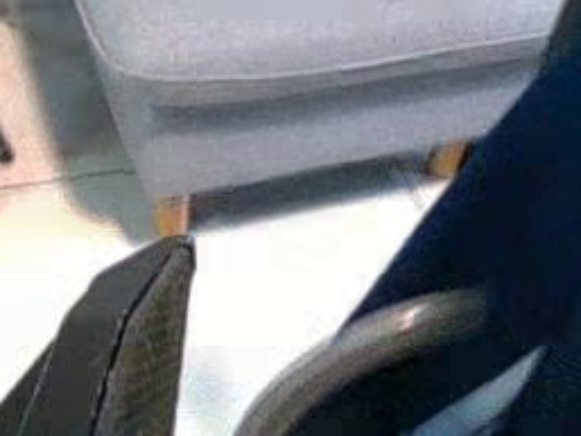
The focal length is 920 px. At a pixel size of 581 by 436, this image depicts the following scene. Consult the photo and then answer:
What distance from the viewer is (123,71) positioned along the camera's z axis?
726 millimetres

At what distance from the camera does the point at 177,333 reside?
10.4 cm

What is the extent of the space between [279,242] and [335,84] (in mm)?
252

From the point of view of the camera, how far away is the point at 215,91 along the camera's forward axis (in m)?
0.750

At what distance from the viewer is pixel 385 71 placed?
2.617ft

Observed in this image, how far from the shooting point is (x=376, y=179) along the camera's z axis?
1.064 m

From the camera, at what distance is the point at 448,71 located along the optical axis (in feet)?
2.765

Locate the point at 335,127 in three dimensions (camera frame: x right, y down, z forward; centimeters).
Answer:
(4.2, -8.6, 85.8)

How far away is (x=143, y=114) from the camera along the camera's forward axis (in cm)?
77.7

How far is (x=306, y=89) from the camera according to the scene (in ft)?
2.562

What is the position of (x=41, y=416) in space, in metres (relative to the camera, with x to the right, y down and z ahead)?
(-0.020, 0.016, 0.078)

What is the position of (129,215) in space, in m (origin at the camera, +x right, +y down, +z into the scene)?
(-0.170, -0.004, 0.987)

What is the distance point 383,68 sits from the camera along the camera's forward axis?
0.792 meters
